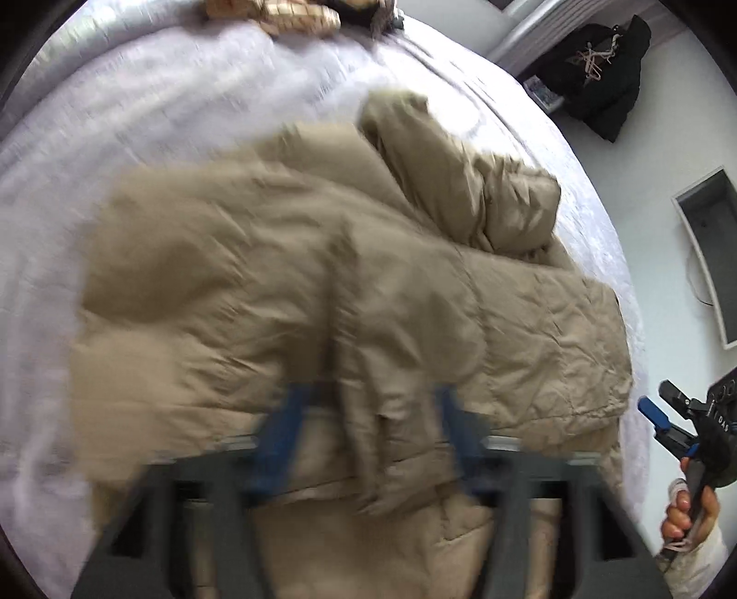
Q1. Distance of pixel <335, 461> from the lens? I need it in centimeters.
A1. roughly 11.3 centimeters

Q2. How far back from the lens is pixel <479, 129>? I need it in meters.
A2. roughly 0.386 meters

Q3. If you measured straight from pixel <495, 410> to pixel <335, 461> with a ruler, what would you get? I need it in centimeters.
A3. roughly 9.6 centimeters

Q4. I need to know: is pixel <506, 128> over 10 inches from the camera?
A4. yep

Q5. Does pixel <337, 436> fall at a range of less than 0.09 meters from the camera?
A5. nope

